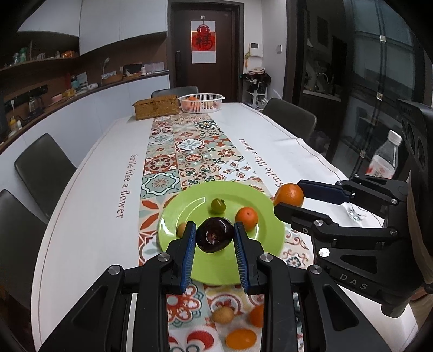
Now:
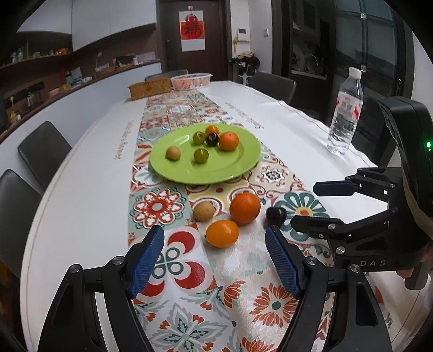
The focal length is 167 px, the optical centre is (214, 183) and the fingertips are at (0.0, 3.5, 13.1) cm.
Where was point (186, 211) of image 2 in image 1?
[204, 310]
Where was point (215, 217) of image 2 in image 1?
[234, 320]
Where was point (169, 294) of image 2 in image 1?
out of view
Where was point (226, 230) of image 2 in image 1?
[246, 340]
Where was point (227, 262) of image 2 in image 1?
out of view
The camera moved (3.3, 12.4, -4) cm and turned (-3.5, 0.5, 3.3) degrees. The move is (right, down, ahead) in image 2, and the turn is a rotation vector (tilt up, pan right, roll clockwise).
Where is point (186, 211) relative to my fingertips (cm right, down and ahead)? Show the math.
In image 1: (204, 310)
Lens distortion: too large to triangulate
Depth by eye ~ 23.1 cm
Right of the camera = (x - centre x) * depth / focal length = (186 - 214) * 23.1 / 167 = -3.9 cm
Down from the camera = (y - centre y) * depth / focal length = (211 - 183) * 23.1 / 167 = 3.9 cm
From the fingertips = (right, down, depth) - fingertips = (-3.9, 3.9, 23.1) - (0.0, 3.5, 13.1) = (-3.9, 0.4, 10.0) cm
Would the fingertips close on that exact spot? no
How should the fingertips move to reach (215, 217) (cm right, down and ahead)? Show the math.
In image 1: (234, 320)
Lens distortion: too large to triangulate
Depth by eye ~ 22.1 cm
Right of the camera = (x - centre x) * depth / focal length = (215 - 214) * 22.1 / 167 = 0.1 cm
Down from the camera = (y - centre y) * depth / focal length = (217 - 183) * 22.1 / 167 = 4.5 cm
From the fingertips = (right, down, depth) - fingertips = (0.1, 4.5, 22.1) - (0.0, 3.5, 13.1) = (0.1, 1.0, 9.0) cm
Would the fingertips close on that exact spot? no
